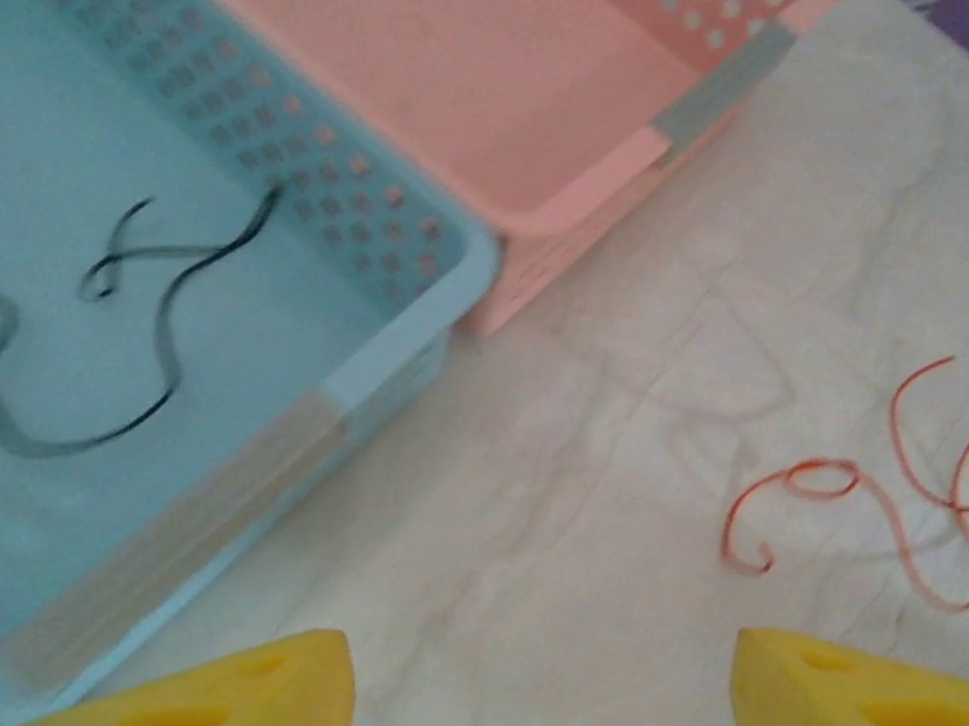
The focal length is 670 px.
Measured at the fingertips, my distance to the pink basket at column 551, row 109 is 274 millimetres.
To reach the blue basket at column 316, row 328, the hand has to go left.
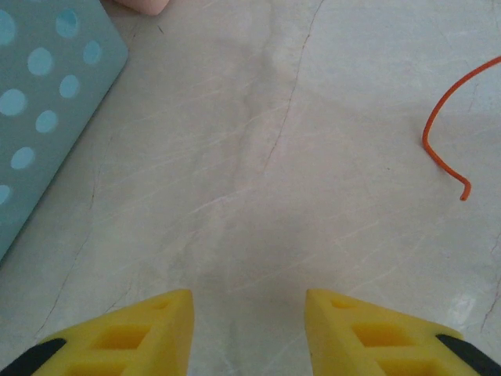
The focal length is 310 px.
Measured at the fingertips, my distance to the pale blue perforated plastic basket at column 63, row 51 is 98 millimetres.
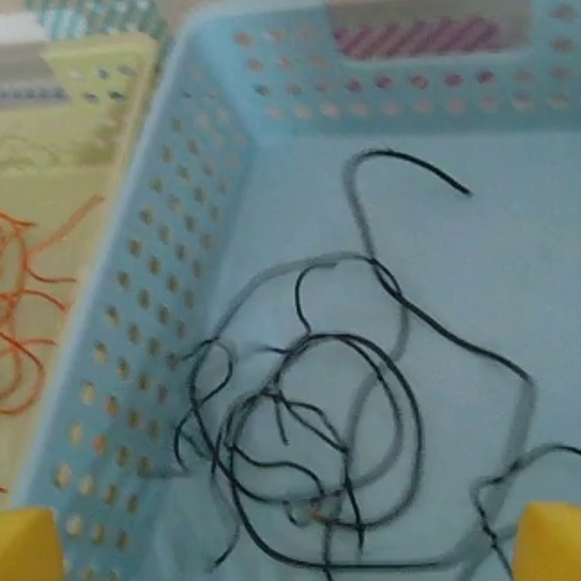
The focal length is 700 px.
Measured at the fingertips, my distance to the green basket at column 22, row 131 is 344 millimetres.
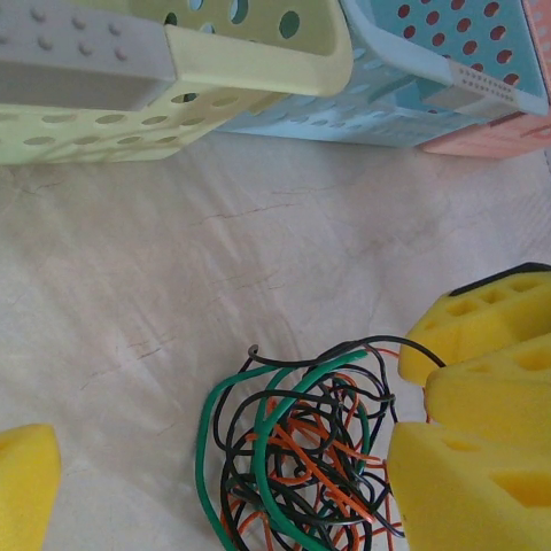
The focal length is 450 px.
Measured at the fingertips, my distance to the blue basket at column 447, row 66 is 154 millimetres.
